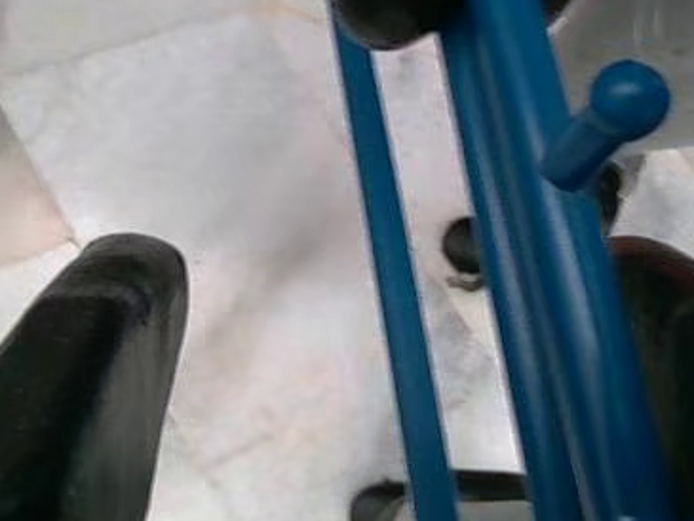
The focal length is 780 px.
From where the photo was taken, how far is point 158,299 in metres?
0.088

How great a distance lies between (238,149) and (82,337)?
79.4 centimetres

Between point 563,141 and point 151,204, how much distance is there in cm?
79.6

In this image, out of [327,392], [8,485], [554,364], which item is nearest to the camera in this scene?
[8,485]

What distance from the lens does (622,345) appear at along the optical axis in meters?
0.076

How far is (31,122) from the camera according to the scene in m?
0.863

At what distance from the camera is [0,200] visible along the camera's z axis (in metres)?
0.845

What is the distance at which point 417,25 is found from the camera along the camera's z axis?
0.316ft

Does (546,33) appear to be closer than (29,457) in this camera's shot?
No

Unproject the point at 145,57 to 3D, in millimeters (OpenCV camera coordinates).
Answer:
(-233, -233, 875)

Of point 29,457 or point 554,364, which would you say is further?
point 554,364

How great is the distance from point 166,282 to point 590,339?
4.9 cm

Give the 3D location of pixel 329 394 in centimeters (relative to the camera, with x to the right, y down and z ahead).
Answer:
(-1.8, 13.5, 78.6)

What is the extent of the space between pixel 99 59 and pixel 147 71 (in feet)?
0.194

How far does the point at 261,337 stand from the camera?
0.800 m

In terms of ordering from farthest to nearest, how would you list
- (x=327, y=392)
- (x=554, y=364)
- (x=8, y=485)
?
(x=327, y=392) > (x=554, y=364) > (x=8, y=485)

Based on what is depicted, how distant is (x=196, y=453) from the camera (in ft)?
2.554

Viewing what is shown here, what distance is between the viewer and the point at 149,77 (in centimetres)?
87.0

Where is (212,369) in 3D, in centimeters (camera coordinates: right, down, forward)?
(-13.9, 11.2, 79.5)

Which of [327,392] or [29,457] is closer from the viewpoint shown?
[29,457]

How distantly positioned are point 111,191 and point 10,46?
224 millimetres

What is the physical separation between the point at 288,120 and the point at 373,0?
772mm

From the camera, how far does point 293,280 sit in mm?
812
